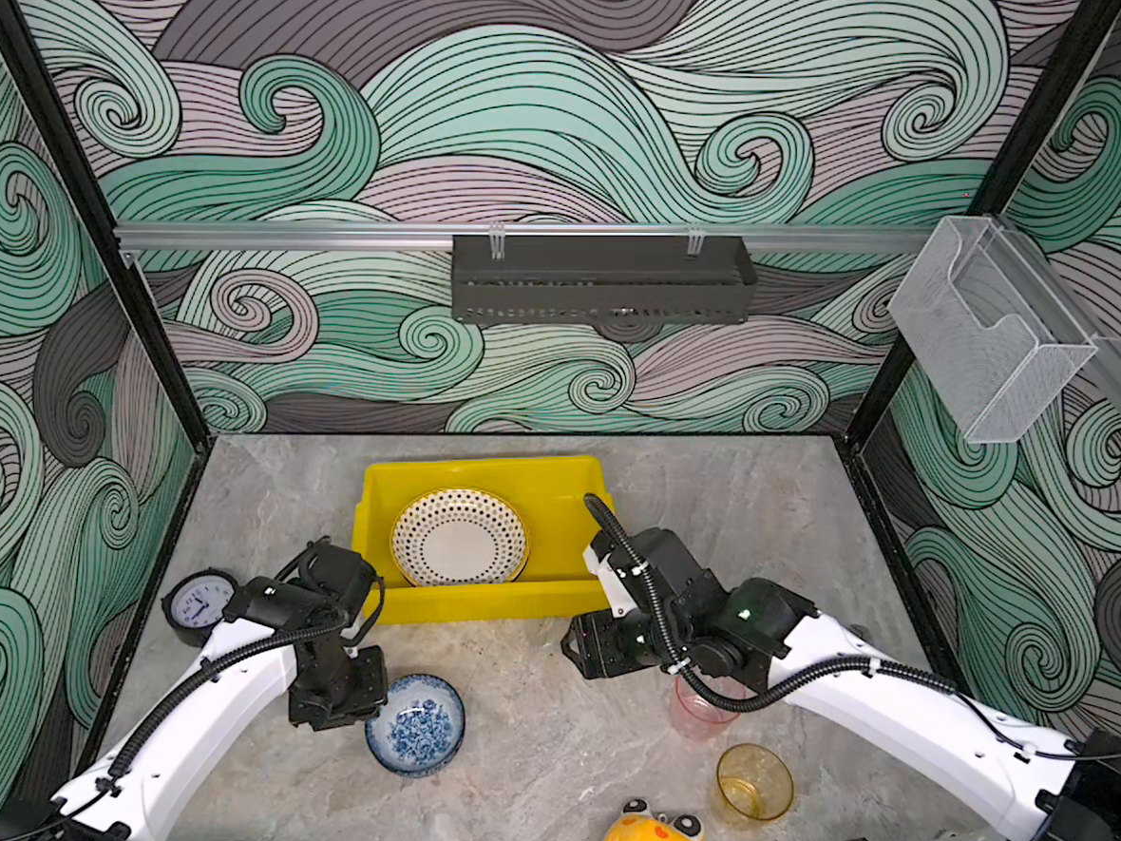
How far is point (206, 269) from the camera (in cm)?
102.9
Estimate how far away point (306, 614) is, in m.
0.56
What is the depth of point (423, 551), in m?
1.03
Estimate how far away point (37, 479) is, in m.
0.85
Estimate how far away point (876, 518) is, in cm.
117.7
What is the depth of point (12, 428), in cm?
80.4
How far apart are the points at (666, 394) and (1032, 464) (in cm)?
53.0
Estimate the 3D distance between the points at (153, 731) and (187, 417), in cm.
86.1
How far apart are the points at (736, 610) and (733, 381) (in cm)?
73.6
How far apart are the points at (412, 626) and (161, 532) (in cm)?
48.2
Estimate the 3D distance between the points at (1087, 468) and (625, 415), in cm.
64.7
